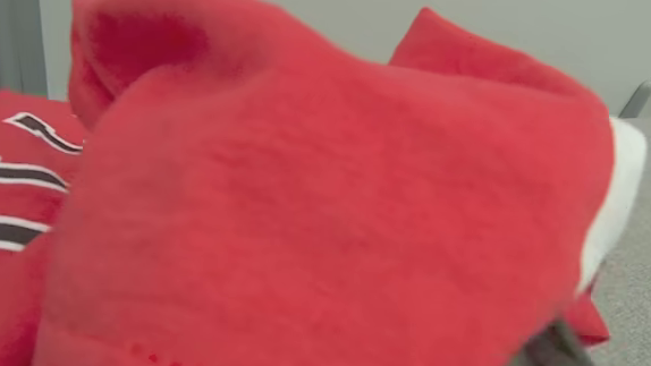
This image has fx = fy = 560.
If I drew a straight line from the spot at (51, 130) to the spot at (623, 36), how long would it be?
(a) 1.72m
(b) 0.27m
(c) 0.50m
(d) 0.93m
d
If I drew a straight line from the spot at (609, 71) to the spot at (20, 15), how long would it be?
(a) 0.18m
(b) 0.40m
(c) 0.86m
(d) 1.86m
c
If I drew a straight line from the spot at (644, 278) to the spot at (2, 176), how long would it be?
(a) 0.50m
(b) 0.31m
b
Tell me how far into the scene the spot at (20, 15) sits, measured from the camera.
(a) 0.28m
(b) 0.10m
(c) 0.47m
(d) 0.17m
c
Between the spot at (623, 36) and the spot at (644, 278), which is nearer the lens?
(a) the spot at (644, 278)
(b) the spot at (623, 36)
a
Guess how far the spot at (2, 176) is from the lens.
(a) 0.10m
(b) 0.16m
b
